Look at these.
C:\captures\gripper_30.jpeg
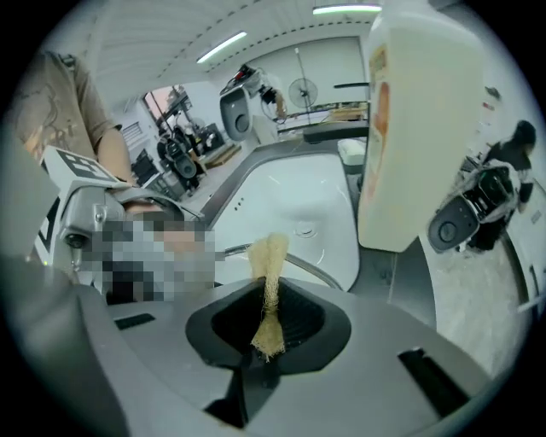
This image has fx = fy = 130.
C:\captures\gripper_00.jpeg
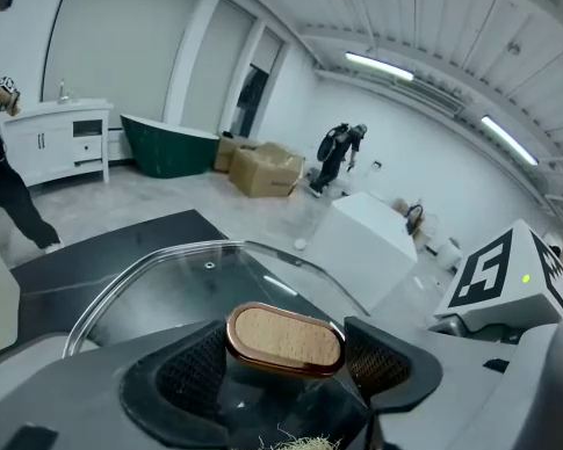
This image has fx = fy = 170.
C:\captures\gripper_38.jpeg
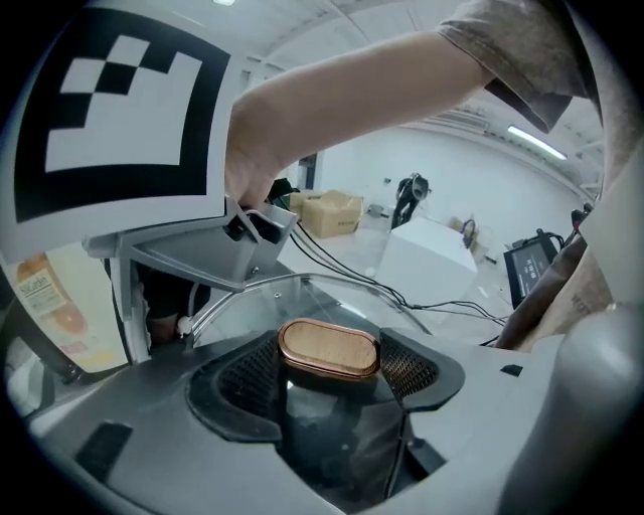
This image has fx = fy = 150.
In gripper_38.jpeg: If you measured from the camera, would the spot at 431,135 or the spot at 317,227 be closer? spot at 317,227
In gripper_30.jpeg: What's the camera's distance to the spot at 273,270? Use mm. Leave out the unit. 101
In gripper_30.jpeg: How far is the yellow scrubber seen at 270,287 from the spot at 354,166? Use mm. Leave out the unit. 331
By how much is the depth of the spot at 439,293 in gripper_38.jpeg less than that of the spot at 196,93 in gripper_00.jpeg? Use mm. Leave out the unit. 1120
